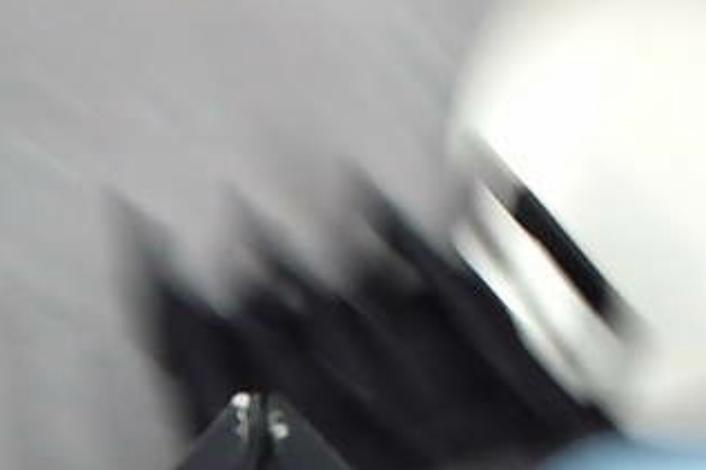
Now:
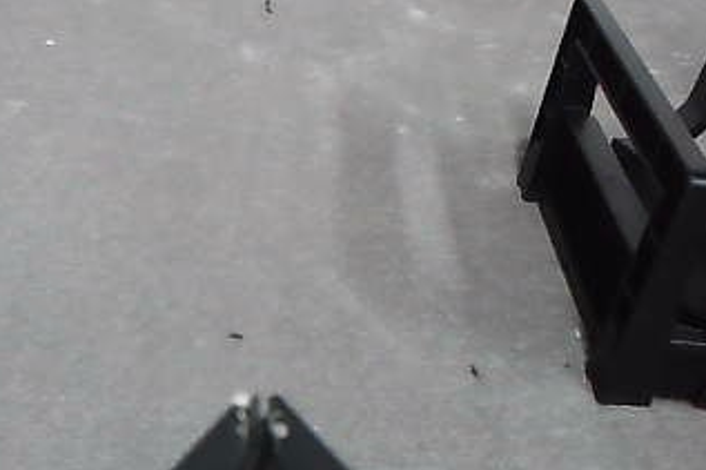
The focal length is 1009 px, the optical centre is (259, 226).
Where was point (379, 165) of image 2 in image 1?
[33, 363]
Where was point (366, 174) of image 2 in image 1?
[21, 377]
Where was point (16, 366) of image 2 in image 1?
out of view
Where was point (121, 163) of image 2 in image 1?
out of view
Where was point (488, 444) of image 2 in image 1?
out of view
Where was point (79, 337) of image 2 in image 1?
out of view
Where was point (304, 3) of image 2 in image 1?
out of view
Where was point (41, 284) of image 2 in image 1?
out of view
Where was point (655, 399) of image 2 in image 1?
out of view
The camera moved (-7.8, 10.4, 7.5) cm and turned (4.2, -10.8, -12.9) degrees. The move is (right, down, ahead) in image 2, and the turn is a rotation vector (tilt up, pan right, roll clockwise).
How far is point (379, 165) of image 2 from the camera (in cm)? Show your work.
In image 1: (33, 363)
Lens distortion: small
Without the rotation = (33, 363) rotated by (-4.2, 10.8, 12.9) degrees = (191, 402)
Disparity in y = 402 - 165 = 237 px
Pixels from centre = 402 - 226 = 176 px
Depth = (focal length * move down - pixels from centre * move ahead) / disparity = (1009 * 10.4 - 176 * 7.5) / 237 = (10493.6 - 1320) / 237 = 9173.6 / 237 = 38.7 cm
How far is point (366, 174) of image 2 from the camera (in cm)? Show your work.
In image 1: (21, 377)
Lens distortion: small
Without the rotation = (21, 377) rotated by (-4.2, 10.8, 12.9) degrees = (177, 412)
Disparity in y = 412 - 174 = 238 px
Pixels from centre = 412 - 226 = 186 px
Depth = (focal length * move down - pixels from centre * move ahead) / disparity = (1009 * 10.4 - 186 * 7.5) / 238 = (10493.6 - 1395) / 238 = 9098.6 / 238 = 38.2 cm
